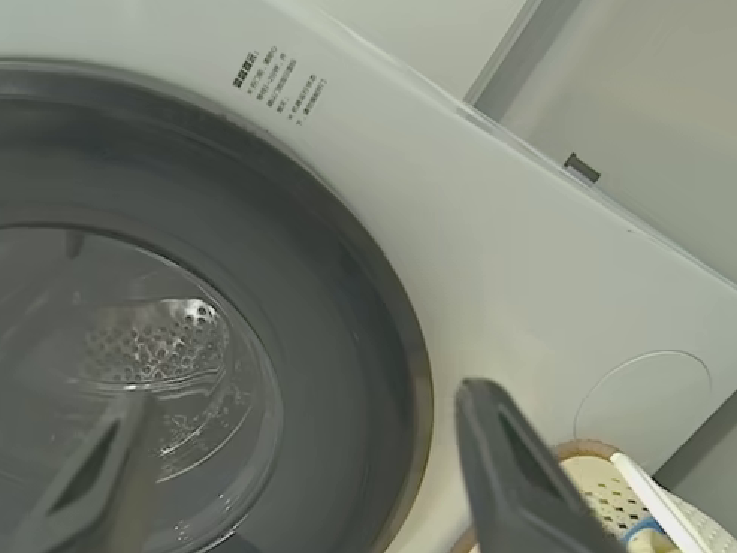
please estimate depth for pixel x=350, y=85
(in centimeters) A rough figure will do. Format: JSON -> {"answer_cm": 42}
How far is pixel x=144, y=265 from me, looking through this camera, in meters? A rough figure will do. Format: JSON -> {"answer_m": 0.47}
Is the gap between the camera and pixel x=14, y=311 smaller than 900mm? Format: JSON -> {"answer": true}
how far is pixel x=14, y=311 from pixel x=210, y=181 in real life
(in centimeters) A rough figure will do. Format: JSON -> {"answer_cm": 19}
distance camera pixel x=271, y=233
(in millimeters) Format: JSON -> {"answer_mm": 413}
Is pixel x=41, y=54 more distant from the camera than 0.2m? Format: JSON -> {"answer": true}
